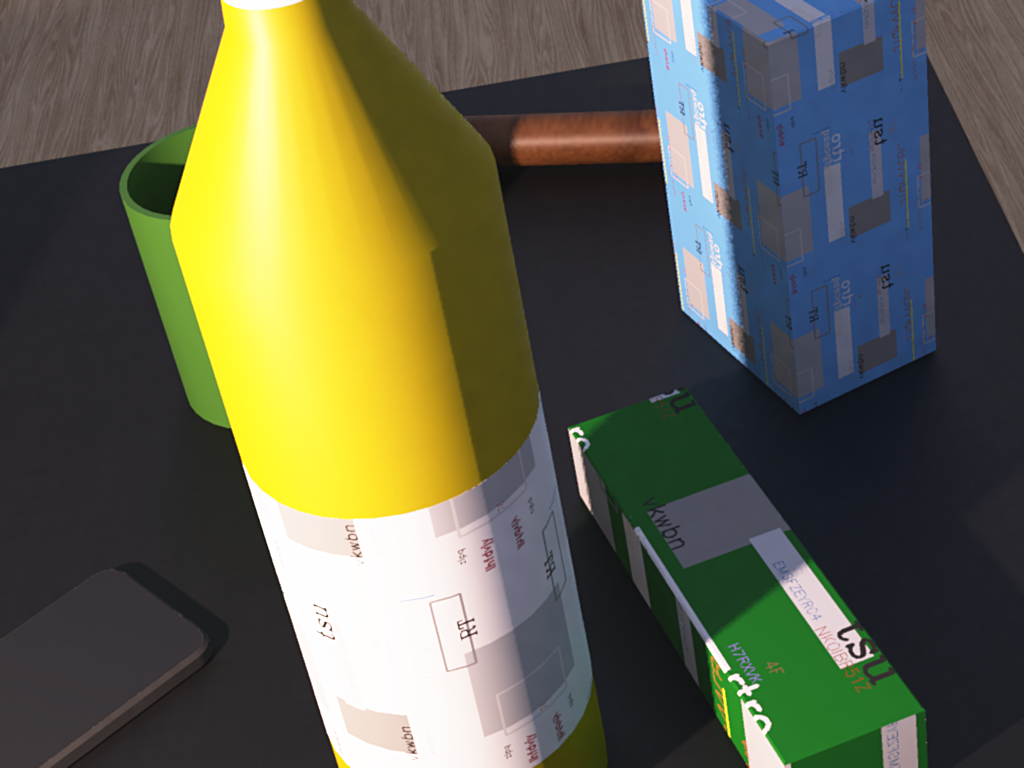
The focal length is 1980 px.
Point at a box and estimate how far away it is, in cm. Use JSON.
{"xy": [742, 595], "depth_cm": 66.3}
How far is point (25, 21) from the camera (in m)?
2.584
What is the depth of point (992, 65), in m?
2.123
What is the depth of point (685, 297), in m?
0.844
